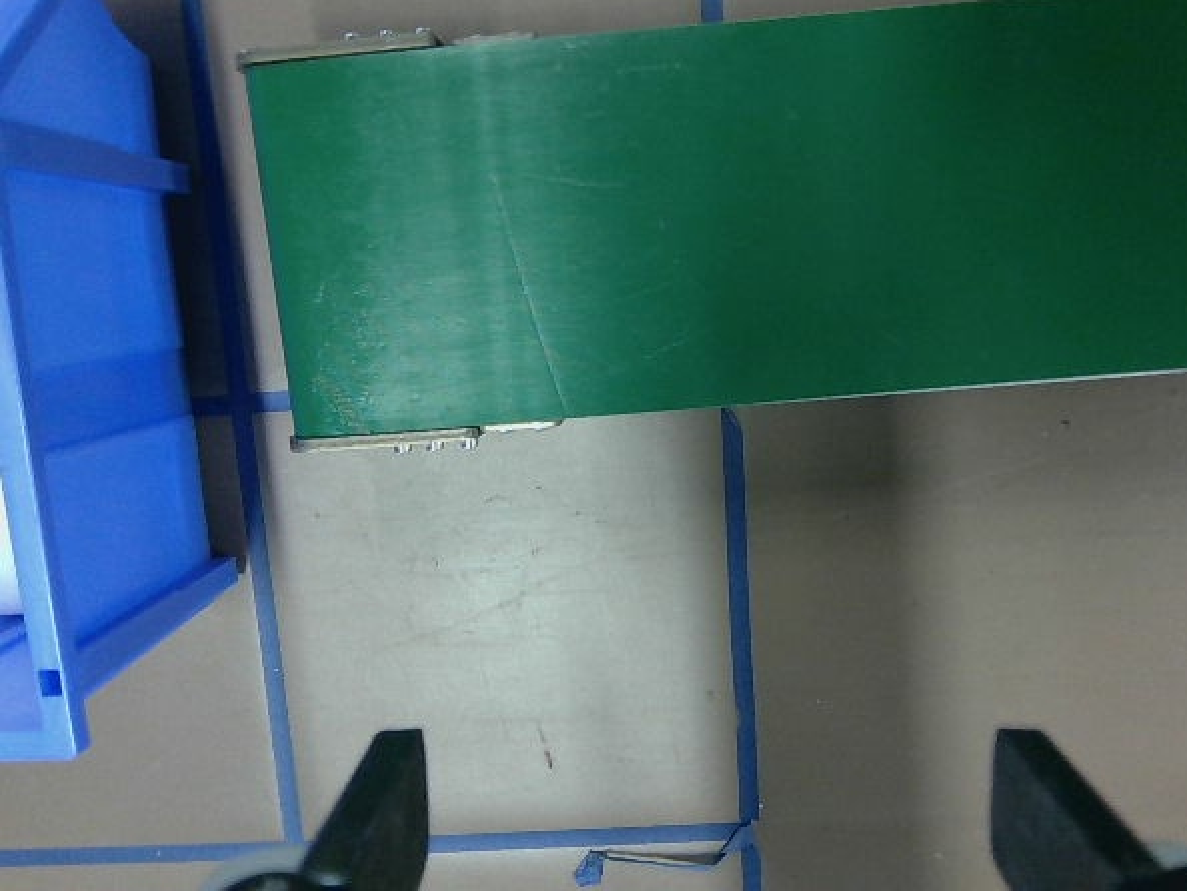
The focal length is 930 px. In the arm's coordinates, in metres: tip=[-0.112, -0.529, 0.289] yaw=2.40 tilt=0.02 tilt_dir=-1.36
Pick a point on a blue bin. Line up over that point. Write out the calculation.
Blue bin: pixel (105, 535)
Going straight down, the gripper lands at: (686, 470)
Offset right in the picture: about -0.236 m
Offset up in the picture: about -0.009 m
Picture right, in the arm's axes = (cos(yaw), sin(yaw)) = (cos(2.40), sin(2.40)) = (-0.737, 0.675)
Picture up, in the arm's axes = (-sin(yaw), cos(yaw)) = (-0.675, -0.737)
Move = offset right * picture right + offset up * picture up = -0.236 * (-0.737, 0.675) + (-0.009) * (-0.675, -0.737) = (0.180, -0.153) m
Target = tip + move = (-0.112, -0.529) + (0.180, -0.153) = (0.068, -0.682) m
Length of the move = sqrt(0.180^2 + (-0.153)^2) = 0.236 m
Lined up before the move (within 0.02 m)? 0.236 >= 0.02, so no
